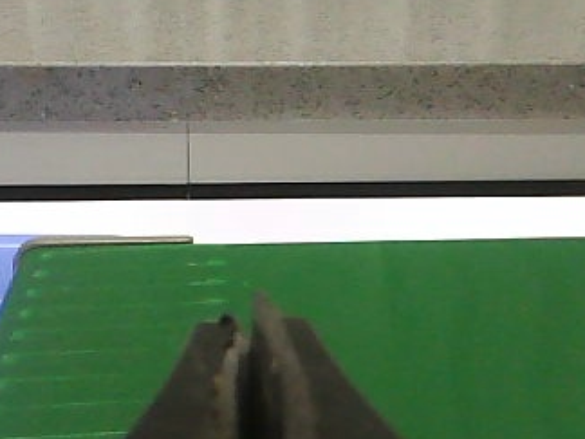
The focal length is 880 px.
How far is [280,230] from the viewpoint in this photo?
549 mm

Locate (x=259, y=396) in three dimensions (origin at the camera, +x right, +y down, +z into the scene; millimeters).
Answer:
(-4, 22, 113)

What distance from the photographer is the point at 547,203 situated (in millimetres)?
571

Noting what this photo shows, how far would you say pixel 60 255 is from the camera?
1.267 ft

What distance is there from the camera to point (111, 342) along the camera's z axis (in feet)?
1.099

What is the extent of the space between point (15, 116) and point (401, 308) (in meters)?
0.317

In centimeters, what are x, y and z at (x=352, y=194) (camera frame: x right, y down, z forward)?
(4.1, -1.7, 60.0)

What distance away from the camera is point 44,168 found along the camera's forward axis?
58.5 cm

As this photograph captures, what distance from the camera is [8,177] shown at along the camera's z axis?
58.7cm

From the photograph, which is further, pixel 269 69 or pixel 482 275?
pixel 269 69

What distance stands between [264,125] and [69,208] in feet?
0.457

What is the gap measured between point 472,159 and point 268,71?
0.153m

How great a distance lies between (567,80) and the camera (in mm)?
573

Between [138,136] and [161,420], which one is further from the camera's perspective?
[138,136]

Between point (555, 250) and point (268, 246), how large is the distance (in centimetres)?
12.6

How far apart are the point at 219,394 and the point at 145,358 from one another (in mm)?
241

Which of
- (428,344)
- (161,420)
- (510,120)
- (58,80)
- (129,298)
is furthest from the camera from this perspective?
(510,120)

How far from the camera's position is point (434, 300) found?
0.363 m

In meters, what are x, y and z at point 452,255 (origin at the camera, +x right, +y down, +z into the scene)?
(0.070, 0.016, 0.393)

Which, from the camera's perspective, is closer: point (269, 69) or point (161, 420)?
point (161, 420)

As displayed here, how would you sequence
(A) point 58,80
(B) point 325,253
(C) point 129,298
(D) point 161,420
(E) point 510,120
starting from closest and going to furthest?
(D) point 161,420 < (C) point 129,298 < (B) point 325,253 < (A) point 58,80 < (E) point 510,120

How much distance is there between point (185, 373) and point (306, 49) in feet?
1.630

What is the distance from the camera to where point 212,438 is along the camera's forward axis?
8.2 cm
